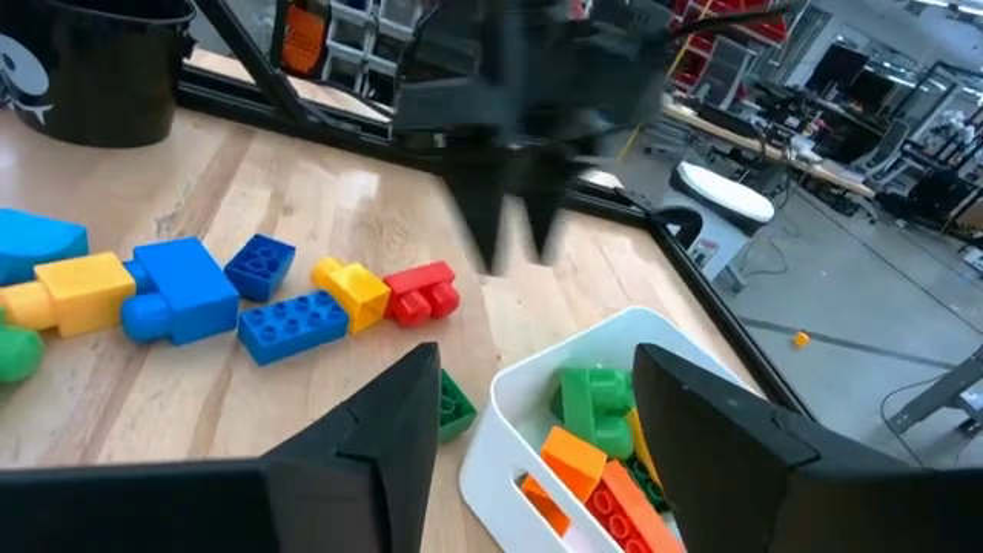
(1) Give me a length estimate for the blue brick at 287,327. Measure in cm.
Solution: 6.5 centimetres
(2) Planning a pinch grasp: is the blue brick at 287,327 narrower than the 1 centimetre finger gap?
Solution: no
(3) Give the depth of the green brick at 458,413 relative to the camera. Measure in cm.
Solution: 33.0 centimetres
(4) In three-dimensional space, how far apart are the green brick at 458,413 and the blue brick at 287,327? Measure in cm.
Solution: 12.4 centimetres
